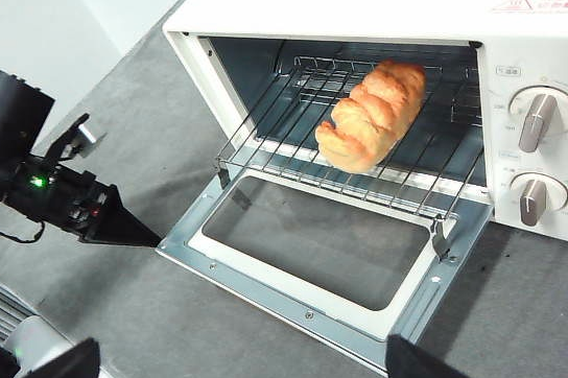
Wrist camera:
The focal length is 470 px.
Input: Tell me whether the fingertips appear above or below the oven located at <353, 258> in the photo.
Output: In the photo, the fingertips are below the oven located at <353, 258>.
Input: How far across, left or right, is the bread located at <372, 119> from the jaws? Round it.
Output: Probably 10 cm to the right.
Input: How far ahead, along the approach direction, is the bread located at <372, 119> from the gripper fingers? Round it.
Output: 29 cm along the approach axis.
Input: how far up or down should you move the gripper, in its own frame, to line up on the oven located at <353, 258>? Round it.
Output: The TCP, moving up or down in the gripper frame to center on the oven located at <353, 258>, needs to go 11 cm down.
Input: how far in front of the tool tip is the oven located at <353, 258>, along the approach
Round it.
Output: About 31 cm, forward only.
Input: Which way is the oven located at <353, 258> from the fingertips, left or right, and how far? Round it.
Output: Approximately 11 cm to the right.
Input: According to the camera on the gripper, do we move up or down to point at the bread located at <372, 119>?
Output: Shift up, then it points at the bread located at <372, 119>.
